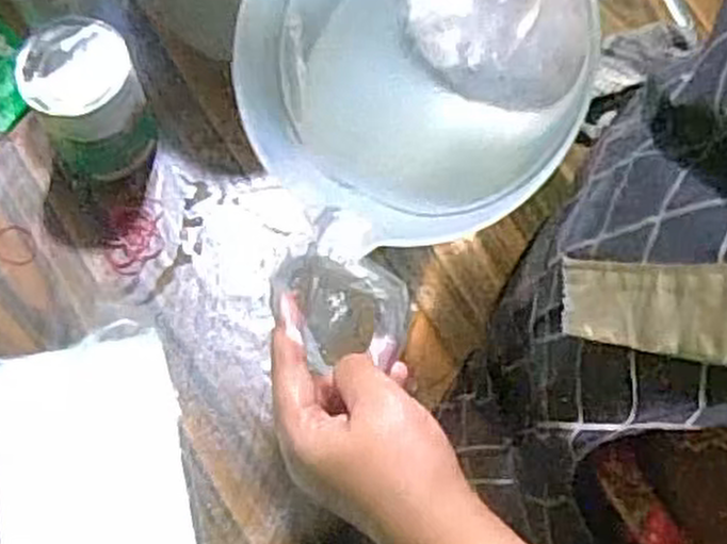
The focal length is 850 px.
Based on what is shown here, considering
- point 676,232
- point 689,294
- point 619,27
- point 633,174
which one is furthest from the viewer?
point 619,27

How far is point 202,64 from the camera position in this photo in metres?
0.645

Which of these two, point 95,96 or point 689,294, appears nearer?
point 689,294

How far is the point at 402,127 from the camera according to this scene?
49.7 cm

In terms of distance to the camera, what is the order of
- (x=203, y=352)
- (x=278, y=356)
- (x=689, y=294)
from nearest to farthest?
(x=689, y=294), (x=278, y=356), (x=203, y=352)

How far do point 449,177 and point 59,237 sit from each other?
29.8cm

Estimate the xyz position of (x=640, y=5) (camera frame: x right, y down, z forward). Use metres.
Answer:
(0.217, -0.210, 0.709)

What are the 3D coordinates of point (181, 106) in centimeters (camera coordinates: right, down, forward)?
(-13.7, -12.3, 63.6)

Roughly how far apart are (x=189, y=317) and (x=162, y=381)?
0.051 metres

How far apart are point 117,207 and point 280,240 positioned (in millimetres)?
123

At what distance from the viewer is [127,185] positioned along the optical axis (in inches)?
24.52

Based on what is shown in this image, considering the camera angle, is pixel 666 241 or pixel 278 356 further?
pixel 278 356

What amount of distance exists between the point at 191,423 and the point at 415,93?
0.259 metres

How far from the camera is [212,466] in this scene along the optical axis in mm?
556

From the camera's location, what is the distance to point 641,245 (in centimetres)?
28.9

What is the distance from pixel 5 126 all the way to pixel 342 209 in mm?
346

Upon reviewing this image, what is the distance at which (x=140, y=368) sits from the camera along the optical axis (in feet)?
1.885

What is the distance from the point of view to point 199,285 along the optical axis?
23.84 inches

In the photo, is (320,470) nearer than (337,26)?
Yes

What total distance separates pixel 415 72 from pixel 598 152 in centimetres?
18.6

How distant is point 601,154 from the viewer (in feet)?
1.238

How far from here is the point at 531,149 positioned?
1.683 feet

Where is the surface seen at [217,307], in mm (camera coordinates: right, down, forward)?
(-105, 26, 601)
